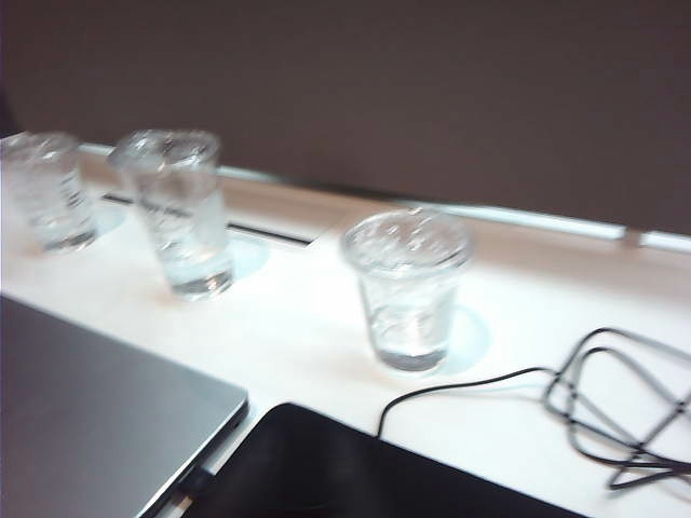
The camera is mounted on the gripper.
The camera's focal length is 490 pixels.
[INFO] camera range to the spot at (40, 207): 55 cm
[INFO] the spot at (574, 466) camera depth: 30 cm
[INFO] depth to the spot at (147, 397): 35 cm
